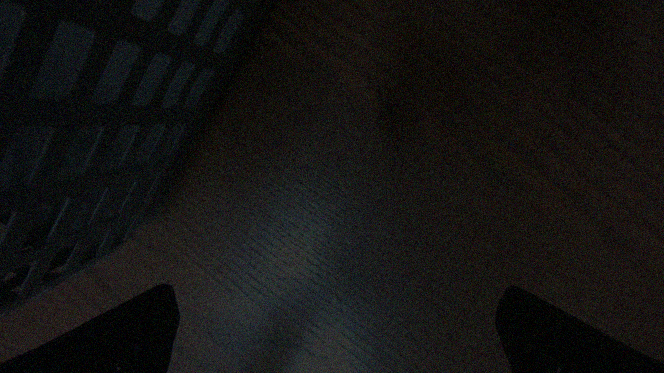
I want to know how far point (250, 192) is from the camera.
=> Approximately 25.1 centimeters
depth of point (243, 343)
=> Approximately 26.9 centimeters
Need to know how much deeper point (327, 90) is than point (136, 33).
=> Approximately 10.5 centimeters
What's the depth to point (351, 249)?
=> Approximately 24.5 centimeters
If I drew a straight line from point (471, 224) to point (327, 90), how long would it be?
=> Approximately 13.4 centimeters
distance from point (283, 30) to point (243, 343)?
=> Approximately 24.0 centimeters
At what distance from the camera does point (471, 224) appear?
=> Approximately 22.8 centimeters
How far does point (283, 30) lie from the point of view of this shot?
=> Approximately 23.2 centimeters
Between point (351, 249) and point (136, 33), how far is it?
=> Approximately 17.9 centimeters
